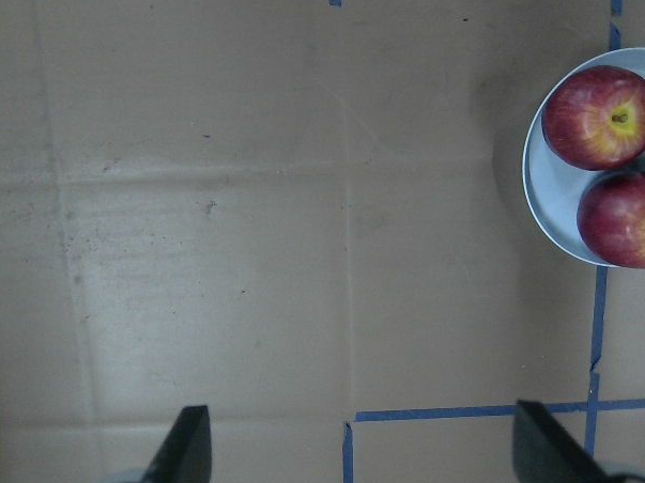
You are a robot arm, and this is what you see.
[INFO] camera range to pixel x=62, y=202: 43 cm.
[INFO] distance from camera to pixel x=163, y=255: 45 cm.
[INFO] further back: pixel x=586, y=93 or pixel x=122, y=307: Pixel x=122, y=307.
